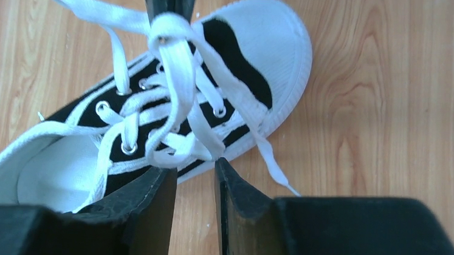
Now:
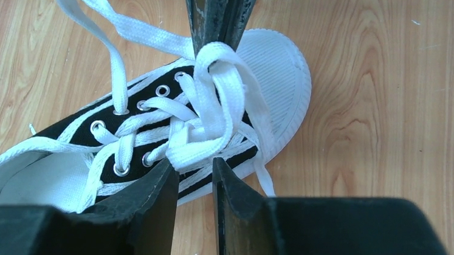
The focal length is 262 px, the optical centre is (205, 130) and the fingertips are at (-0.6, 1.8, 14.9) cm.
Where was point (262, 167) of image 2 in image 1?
[264, 139]
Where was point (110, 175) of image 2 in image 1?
[119, 154]
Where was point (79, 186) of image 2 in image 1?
[90, 166]
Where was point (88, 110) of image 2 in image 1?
[92, 92]
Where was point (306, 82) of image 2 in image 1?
[306, 49]
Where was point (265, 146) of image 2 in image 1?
[268, 116]
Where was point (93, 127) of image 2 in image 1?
[98, 108]
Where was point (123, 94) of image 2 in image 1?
[124, 74]
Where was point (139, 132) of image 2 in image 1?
[143, 109]
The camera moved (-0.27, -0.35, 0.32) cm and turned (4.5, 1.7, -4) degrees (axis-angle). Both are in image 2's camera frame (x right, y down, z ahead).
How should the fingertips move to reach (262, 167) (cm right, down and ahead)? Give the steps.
Same point in image 1: (264, 139)
Lens distortion: small
Without the rotation = (264, 139) rotated by (-4.5, -1.7, 4) degrees = (255, 163)
Shift in x = 255 - 262 = -7 px, too small to triangulate
Depth by eye ≈ 19.1 cm
Right of the camera = (x - centre x) × depth / focal length = (262 - 205) × 19.1 / 262 = 4.2 cm
Down from the camera = (y - centre y) × depth / focal length = (167 - 130) × 19.1 / 262 = 2.7 cm
From the fingertips = (right, down, depth) - fingertips = (4.2, 2.7, 19.1) - (-0.6, 1.8, 14.9) = (4.8, 0.9, 4.2) cm
Between the fingers? no
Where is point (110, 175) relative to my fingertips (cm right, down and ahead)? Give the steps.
Same point in image 1: (119, 154)
Lens distortion: small
Without the rotation = (119, 154) rotated by (-4.5, -1.7, 4) degrees = (107, 169)
Shift in y = 169 - 175 = -6 px, too small to triangulate
Depth by eye ≈ 13.4 cm
Right of the camera = (x - centre x) × depth / focal length = (110 - 205) × 13.4 / 262 = -4.9 cm
Down from the camera = (y - centre y) × depth / focal length = (175 - 130) × 13.4 / 262 = 2.3 cm
From the fingertips = (right, down, depth) - fingertips = (-4.9, 2.3, 13.4) - (-0.6, 1.8, 14.9) = (-4.3, 0.5, -1.5) cm
Between the fingers? maybe
